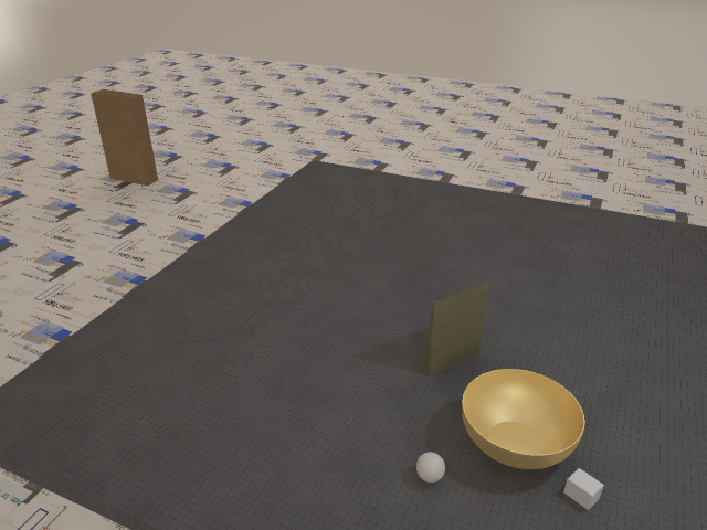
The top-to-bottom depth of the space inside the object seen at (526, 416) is 0.06 meters.
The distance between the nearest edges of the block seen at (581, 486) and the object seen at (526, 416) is 0.02 meters.
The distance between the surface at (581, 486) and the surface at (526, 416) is 0.13 meters.
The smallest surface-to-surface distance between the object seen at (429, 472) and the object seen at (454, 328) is 0.17 meters.
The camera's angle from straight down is 59 degrees.
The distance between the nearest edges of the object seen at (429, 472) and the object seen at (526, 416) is 0.05 meters.
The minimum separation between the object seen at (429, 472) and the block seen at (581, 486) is 0.14 meters.
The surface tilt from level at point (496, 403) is 41 degrees.
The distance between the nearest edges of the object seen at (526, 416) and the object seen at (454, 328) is 0.09 meters.
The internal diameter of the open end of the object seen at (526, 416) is 0.15 meters.
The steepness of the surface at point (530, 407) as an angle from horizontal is 40 degrees.
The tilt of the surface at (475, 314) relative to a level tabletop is 90 degrees.
